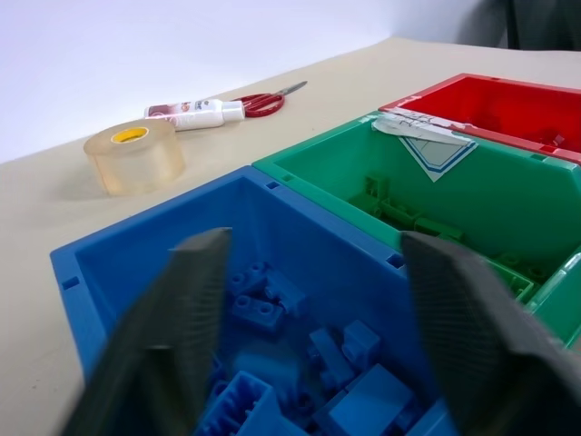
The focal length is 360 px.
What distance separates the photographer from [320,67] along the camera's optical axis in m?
0.75

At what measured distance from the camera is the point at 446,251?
0.08 meters

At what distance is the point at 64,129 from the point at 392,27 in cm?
70.6

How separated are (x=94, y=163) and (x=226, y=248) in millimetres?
356

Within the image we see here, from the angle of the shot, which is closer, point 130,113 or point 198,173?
point 198,173

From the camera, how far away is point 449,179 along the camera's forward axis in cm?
25.5

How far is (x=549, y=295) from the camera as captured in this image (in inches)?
6.05

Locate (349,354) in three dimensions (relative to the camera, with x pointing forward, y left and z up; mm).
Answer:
(183, -31, -71)

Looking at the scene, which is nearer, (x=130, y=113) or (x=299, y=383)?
(x=299, y=383)

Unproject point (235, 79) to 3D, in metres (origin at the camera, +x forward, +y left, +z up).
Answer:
(0.657, 0.099, 0.257)

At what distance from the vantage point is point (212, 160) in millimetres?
443

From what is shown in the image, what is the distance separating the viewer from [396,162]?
284 mm

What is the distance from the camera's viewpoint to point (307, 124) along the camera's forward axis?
0.51 metres

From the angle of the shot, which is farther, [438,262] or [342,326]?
[342,326]

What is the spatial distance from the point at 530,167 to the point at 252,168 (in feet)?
0.56

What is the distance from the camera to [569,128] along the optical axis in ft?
0.97

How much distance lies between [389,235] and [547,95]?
0.818 feet
